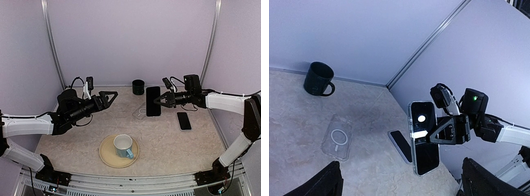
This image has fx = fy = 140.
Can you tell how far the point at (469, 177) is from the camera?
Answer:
The depth is 82mm.
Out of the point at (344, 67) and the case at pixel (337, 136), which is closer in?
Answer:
The case at pixel (337, 136) is nearer the lens.
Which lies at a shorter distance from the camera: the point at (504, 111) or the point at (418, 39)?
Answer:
Pretty sure it's the point at (504, 111).
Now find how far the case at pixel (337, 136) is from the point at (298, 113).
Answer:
Around 137mm, point to point.
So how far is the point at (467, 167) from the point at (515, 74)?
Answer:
Estimated: 740mm.
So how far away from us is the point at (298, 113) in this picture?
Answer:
340mm, roughly.
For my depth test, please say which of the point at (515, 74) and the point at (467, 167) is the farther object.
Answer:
It's the point at (515, 74).
